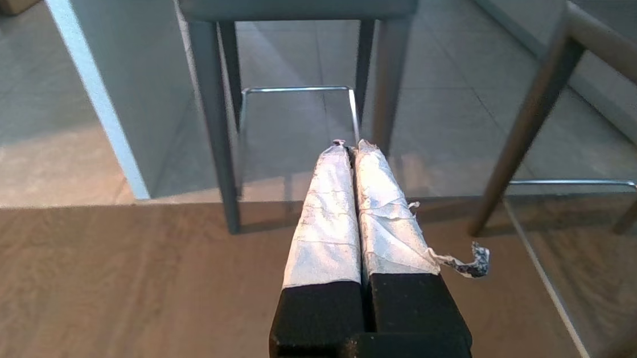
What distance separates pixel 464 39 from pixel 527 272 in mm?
1357

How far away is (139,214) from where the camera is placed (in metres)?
0.98

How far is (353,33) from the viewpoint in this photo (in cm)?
188.6

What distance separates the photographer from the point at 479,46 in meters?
1.77

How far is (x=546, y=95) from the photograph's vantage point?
2.135 feet

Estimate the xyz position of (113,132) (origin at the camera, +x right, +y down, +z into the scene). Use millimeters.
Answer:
(-483, -109, 859)

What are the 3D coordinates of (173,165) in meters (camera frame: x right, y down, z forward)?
(-0.448, -0.043, 1.131)

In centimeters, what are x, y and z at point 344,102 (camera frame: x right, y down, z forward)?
(10.0, -29.5, 140.9)

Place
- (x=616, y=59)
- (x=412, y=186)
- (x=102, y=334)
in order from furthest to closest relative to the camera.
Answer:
(x=412, y=186), (x=102, y=334), (x=616, y=59)

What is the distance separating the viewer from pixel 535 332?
2.545 feet

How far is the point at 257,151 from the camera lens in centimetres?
119.0

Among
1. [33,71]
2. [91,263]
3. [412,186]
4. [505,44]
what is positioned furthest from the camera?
[505,44]

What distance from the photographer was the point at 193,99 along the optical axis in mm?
1404

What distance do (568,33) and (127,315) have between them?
3.242 ft

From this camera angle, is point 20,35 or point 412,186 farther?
point 20,35

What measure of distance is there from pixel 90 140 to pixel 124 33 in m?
0.49

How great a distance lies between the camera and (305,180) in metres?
1.09

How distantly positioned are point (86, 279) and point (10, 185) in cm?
46.4

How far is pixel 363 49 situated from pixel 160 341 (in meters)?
0.89

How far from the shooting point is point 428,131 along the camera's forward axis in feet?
4.18

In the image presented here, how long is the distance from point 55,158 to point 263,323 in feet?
2.87

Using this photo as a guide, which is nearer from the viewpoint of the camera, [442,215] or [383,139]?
[383,139]

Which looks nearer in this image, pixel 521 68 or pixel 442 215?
pixel 442 215
